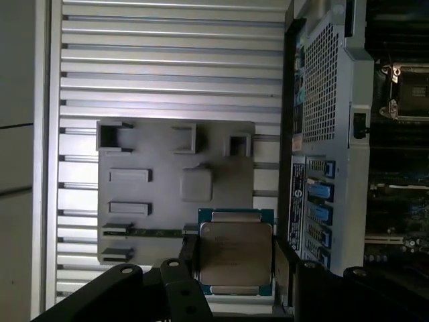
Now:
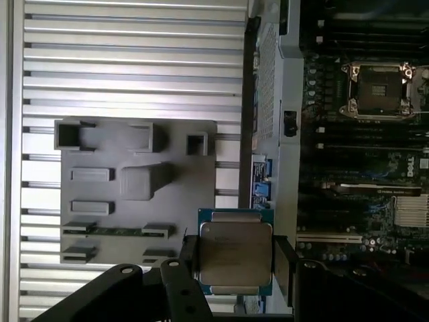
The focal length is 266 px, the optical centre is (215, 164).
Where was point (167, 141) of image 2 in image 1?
[205, 142]
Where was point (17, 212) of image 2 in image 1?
[54, 214]
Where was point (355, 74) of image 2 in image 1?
[396, 75]
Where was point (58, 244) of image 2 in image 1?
[95, 245]
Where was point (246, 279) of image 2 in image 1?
moved
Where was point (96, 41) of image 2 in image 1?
[134, 42]
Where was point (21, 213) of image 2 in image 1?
[58, 214]
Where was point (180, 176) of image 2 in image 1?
[220, 178]
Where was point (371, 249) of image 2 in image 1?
[412, 250]
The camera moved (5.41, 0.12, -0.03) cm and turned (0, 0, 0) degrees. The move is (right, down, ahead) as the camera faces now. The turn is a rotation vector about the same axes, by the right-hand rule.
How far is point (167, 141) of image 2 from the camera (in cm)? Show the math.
Same point in image 1: (205, 142)
Lens distortion: small
With the camera's turn undone = (205, 142) rotated by (0, 0, 0) degrees = (205, 142)
Shift in x = 205 - 167 = 38 px
Pixels from centre = 205 - 215 = -10 px
Depth = (focal length × move right - pixels from centre × move ahead) / shift = (266 × 5.41 - (-10) × (-0.03)) / 38 = (1439.06 - 0.3) / 38 = 1438.76 / 38 = 37.9 cm
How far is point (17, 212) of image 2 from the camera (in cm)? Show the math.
Same point in image 1: (54, 214)
Lens distortion: small
With the camera's turn undone = (54, 214) rotated by (0, 0, 0) degrees = (54, 214)
Shift in x = 54 - 17 = 37 px
Pixels from centre = 54 - 215 = -161 px
Depth = (focal length × move right - pixels from centre × move ahead) / shift = (266 × 5.41 - (-161) × (-0.03)) / 37 = (1439.06 - 4.83) / 37 = 1434.23 / 37 = 38.8 cm
